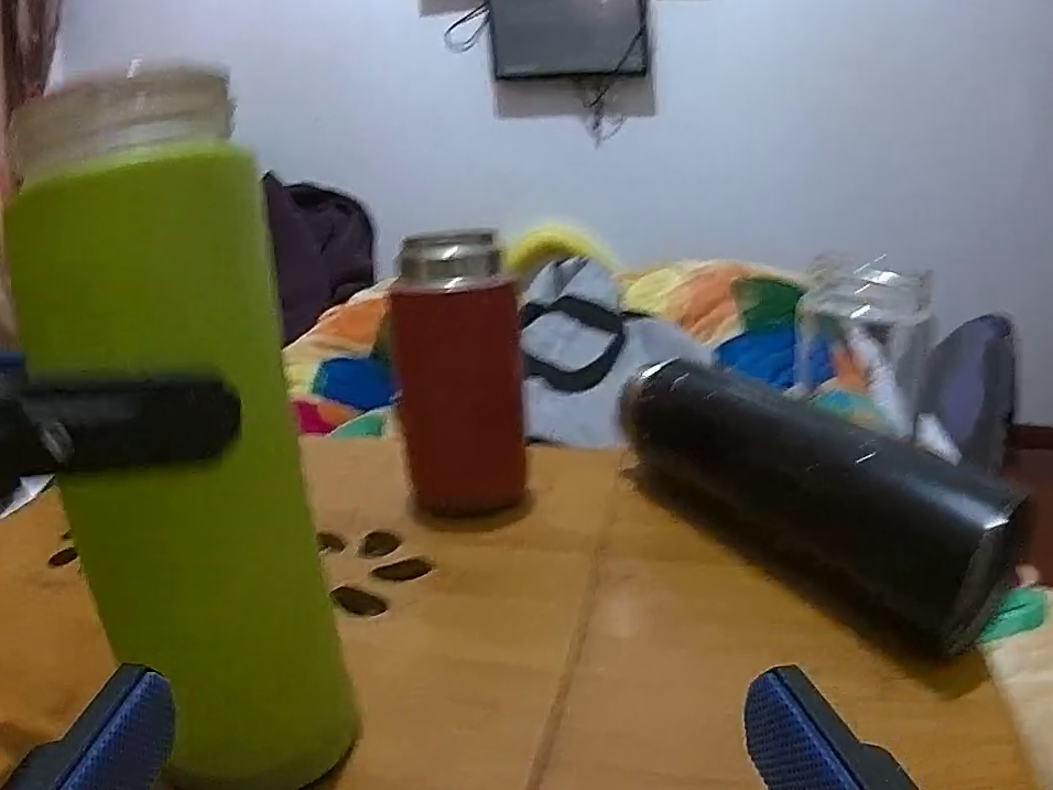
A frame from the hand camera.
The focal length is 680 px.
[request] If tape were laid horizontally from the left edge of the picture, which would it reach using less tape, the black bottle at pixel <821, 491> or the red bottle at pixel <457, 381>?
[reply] the red bottle
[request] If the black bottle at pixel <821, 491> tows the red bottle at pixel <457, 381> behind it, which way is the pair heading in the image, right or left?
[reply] right
